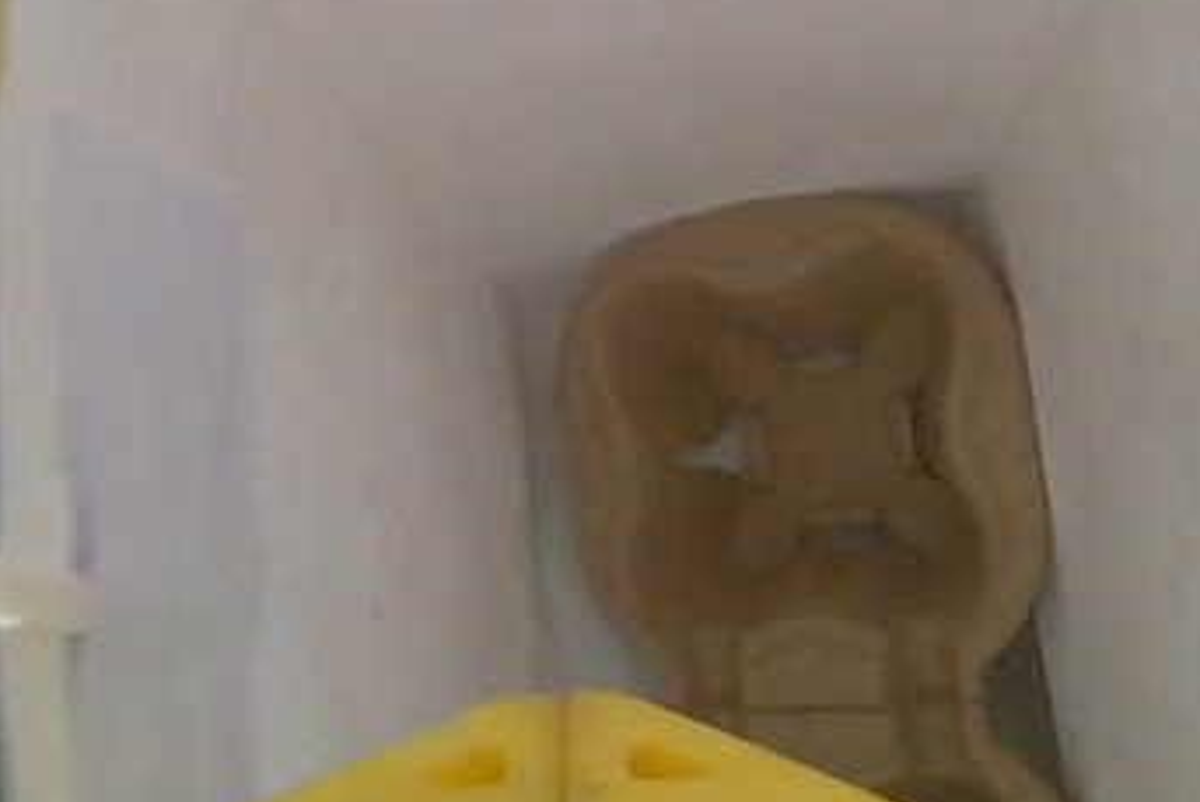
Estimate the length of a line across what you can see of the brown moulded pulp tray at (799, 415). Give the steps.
Actual size ≈ 9.9 cm
Opposite edges: (596, 592), (1046, 527)
Size in the image = √((1046 - 596)² + (592 - 527)²) = 455 px
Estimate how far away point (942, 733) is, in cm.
27.8
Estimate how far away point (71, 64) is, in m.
0.116
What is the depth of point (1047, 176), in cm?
24.8
